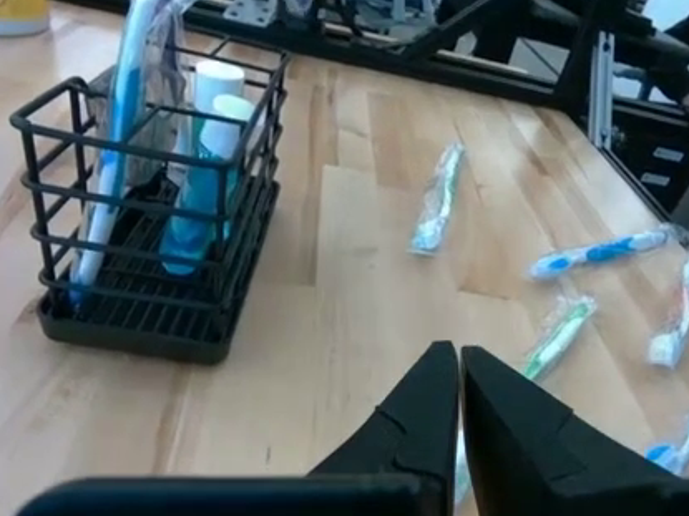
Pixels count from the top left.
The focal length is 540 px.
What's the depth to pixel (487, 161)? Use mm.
485
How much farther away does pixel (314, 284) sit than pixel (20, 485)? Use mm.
111
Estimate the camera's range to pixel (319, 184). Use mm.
390
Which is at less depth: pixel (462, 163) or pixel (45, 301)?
pixel (45, 301)
